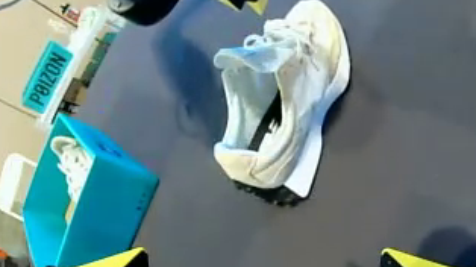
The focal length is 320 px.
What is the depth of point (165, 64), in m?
0.72
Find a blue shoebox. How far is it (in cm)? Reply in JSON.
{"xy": [119, 190], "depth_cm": 51.1}
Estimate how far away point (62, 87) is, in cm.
155.9
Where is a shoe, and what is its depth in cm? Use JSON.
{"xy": [293, 65], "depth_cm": 34.6}
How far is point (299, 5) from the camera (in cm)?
43.3
